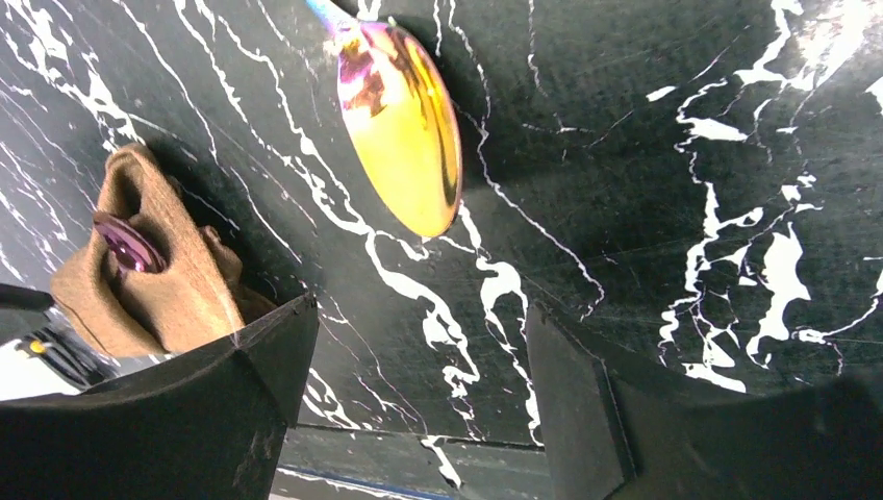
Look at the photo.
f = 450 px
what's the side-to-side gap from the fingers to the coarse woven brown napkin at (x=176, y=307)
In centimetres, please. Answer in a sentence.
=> Compared with the fingertips, the coarse woven brown napkin at (x=176, y=307) sits off to the side by 15.2 centimetres to the left.
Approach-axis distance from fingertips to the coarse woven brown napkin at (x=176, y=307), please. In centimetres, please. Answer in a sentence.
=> For the fingertips to be even with the coarse woven brown napkin at (x=176, y=307), the arm must advance 6.9 centimetres.
